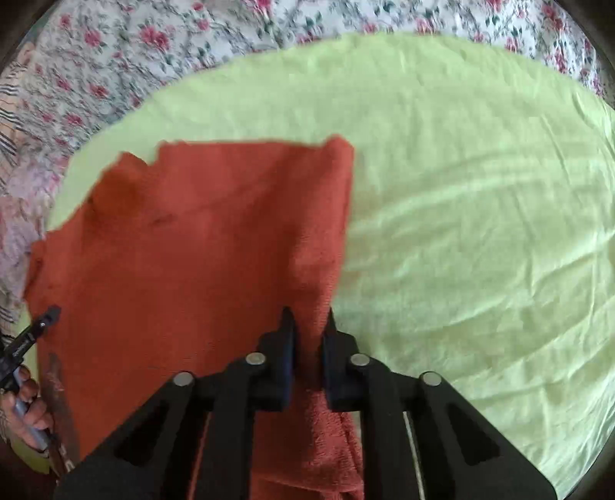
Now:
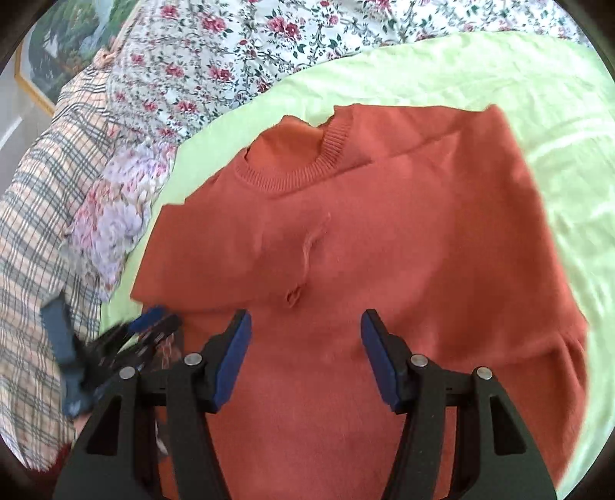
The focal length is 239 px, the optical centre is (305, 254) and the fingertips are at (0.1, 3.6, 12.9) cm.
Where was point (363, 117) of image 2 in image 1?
[180, 159]
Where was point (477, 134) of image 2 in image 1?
[294, 182]
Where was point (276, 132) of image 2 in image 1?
[107, 176]
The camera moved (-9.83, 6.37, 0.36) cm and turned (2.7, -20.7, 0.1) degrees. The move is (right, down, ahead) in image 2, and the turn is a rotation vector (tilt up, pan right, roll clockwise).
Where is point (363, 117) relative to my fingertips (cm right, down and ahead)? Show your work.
Same point in image 1: (180, 159)
Lens distortion: too large to triangulate
Depth ~ 20.6 cm
Right of the camera ~ 5.8 cm
Down from the camera ~ -13.8 cm
Offset = (right, down, depth) - fingertips = (5.8, -13.8, 20.6) - (0.1, 3.6, 12.9) = (5.7, -17.4, 7.7) cm
Between the fingers? no
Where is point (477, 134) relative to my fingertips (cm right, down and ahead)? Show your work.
Same point in image 1: (294, 182)
Lens distortion: too large to triangulate
Depth ~ 14.5 cm
Right of the camera ~ 14.7 cm
Down from the camera ~ -10.3 cm
Offset = (right, down, depth) - fingertips = (14.7, -10.3, 14.5) - (0.1, 3.6, 12.9) = (14.6, -13.9, 1.6) cm
Between the fingers? no
